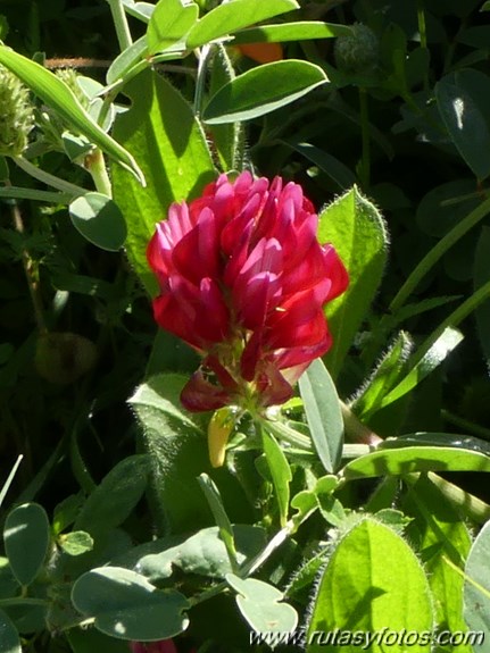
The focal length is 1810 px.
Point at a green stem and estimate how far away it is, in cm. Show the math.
Pixel: (30, 271)
Opposite edges: (14, 200), (43, 332)
Span in the image = sqrt((43 - 14)^2 + (332 - 200)^2) = 135 px
True span ≈ 2.5 cm
Depth = focal length * true span / span in the image = 1810 * 2.5 / 135 = 33.5 cm
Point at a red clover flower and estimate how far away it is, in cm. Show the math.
Pixel: (246, 290)
Opposite edges: (241, 174), (248, 408)
Span in the image = sqrt((248 - 241)^2 + (408 - 174)^2) = 234 px
True span ≈ 3.4 cm
Depth = focal length * true span / span in the image = 1810 * 3.4 / 234 = 26.3 cm
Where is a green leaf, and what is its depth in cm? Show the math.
Pixel: (158, 161)
Opposite edges: (147, 289), (165, 80)
Span in the image = sqrt((165 - 147)^2 + (289 - 80)^2) = 210 px
True span ≈ 3.4 cm
Depth = focal length * true span / span in the image = 1810 * 3.4 / 210 = 29.3 cm
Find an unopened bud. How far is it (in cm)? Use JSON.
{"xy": [219, 435], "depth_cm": 27.1}
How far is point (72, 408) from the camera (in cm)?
34.1
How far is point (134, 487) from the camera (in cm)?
28.8
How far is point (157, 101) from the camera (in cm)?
29.2
